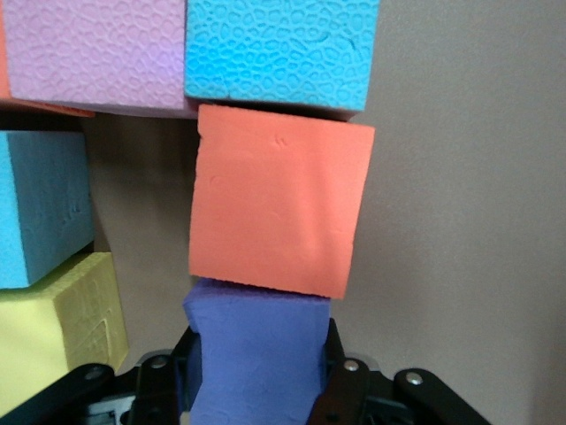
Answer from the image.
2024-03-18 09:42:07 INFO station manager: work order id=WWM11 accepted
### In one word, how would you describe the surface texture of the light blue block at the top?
Bumpy

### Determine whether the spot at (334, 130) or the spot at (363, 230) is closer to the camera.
The spot at (334, 130), it seems.

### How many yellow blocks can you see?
There is one yellow block.

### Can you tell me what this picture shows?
Colourful foam-like blocks sit on a plain grey-brown surface, with black gripper fingers on either side of one of them.

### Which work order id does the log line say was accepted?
The accepted work order id is WWM11.

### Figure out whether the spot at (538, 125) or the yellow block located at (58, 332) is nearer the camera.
The yellow block located at (58, 332).

